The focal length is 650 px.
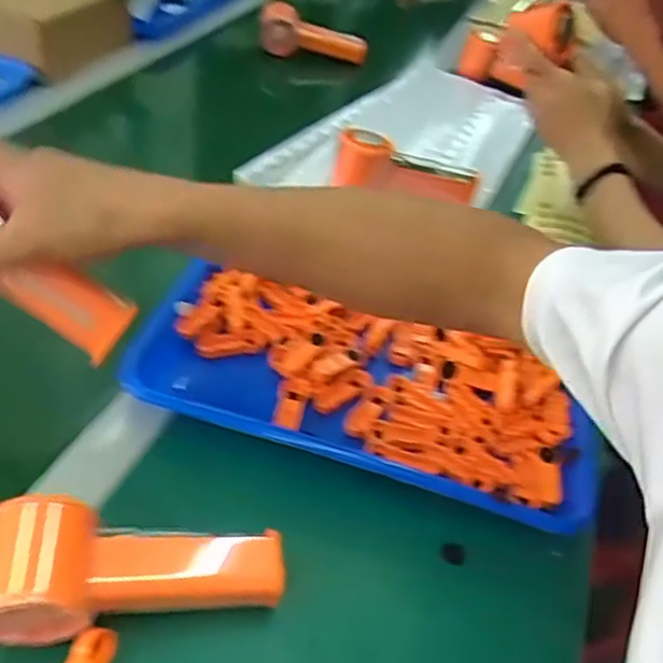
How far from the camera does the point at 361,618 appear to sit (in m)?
0.376

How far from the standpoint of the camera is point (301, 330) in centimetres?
52.4

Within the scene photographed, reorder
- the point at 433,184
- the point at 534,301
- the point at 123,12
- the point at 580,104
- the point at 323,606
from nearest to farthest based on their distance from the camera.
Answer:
the point at 534,301
the point at 323,606
the point at 580,104
the point at 433,184
the point at 123,12

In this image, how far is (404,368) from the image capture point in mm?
529

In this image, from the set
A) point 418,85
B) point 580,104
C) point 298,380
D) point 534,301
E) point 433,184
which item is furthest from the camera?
point 418,85

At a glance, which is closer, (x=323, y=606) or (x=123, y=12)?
(x=323, y=606)

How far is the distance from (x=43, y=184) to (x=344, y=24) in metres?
1.375

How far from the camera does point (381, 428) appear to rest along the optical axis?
0.473 m

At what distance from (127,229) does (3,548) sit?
17.0cm

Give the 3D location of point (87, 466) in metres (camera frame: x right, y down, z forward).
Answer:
(-0.195, 0.108, 0.517)

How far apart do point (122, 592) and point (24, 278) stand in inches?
6.89

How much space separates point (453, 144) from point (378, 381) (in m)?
0.633

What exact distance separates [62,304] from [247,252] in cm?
10.8

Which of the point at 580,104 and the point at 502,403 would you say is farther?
the point at 580,104

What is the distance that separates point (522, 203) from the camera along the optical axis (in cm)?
78.9

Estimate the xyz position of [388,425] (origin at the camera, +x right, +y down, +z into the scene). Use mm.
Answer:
(41, 69, 474)

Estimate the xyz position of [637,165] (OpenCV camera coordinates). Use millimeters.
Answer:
(329, -178, 712)

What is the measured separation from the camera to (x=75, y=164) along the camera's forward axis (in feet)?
1.154

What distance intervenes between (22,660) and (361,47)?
0.877 m

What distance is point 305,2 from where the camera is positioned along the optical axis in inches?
55.08

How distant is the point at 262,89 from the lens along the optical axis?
101.2cm

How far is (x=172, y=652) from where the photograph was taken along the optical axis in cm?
34.1

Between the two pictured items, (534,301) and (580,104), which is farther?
(580,104)
